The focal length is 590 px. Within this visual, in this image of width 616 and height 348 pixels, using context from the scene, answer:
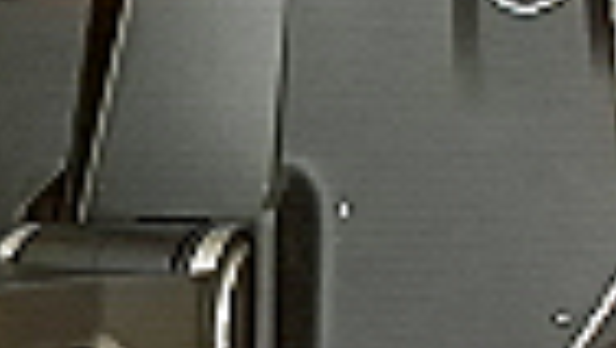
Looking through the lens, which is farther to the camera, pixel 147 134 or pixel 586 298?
pixel 147 134

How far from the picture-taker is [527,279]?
389 millimetres

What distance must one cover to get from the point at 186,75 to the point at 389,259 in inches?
9.57

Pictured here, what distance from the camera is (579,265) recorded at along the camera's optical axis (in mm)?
384

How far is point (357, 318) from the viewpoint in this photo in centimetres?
40.1

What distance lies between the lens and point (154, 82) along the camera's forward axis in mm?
522

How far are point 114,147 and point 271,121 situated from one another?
0.147m

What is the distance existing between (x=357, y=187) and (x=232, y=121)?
12.9 centimetres

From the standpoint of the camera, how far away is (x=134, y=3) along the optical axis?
1.821 ft

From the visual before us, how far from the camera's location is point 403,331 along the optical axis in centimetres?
39.5

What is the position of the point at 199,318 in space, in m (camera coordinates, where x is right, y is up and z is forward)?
(-0.061, -0.081, 0.330)

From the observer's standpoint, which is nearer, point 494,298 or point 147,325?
point 147,325

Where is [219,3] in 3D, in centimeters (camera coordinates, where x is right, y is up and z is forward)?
(-8.1, 15.6, 53.2)

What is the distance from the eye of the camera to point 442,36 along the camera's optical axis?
1.417ft

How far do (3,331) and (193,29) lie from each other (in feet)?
1.235

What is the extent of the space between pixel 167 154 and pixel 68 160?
8.4 cm

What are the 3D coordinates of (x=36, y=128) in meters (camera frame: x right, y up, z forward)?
(-0.240, 0.041, 0.500)

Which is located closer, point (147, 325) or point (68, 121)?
point (147, 325)

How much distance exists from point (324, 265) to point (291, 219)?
40 mm

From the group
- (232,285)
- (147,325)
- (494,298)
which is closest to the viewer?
(147,325)

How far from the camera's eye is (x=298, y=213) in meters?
0.423

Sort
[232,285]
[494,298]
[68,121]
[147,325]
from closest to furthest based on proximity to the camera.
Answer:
[147,325]
[232,285]
[494,298]
[68,121]

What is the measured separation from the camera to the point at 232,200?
0.465 meters
